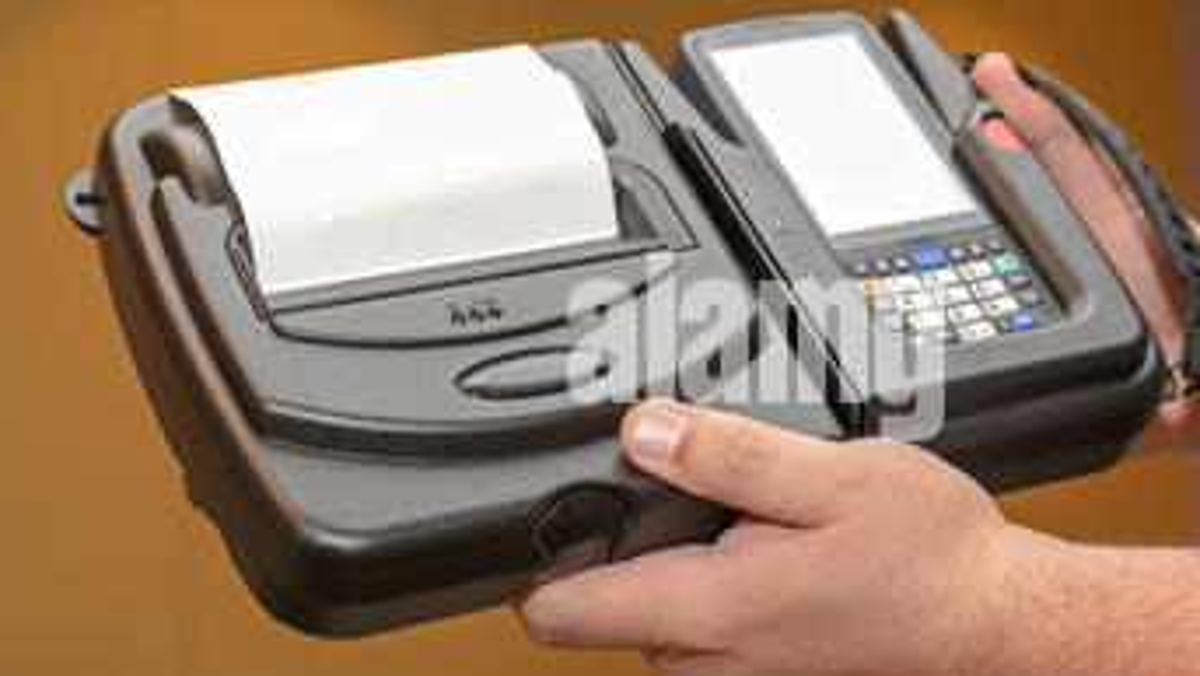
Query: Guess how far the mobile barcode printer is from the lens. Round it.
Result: 92 centimetres
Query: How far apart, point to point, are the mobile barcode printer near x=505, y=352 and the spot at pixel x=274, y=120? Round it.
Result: 10 centimetres
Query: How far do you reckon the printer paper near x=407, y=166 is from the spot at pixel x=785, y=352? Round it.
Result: 13 centimetres
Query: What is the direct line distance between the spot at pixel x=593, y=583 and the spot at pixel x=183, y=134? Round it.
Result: 19 centimetres
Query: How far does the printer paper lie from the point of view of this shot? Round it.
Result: 93 centimetres
